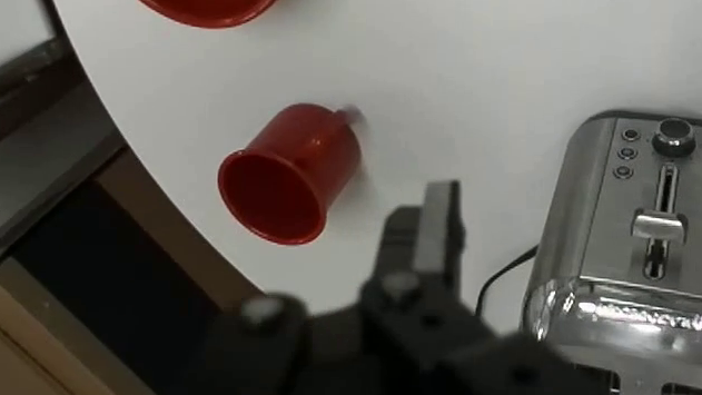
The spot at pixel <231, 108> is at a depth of 74.0 centimetres.
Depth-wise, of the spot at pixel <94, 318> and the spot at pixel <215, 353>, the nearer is the spot at pixel <215, 353>.
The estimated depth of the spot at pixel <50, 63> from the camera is 111.5 centimetres.
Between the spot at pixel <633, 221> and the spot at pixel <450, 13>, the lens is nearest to the spot at pixel <633, 221>.
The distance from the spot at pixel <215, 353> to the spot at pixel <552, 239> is 41.8 centimetres.
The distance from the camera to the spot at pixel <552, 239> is 50.3 centimetres.
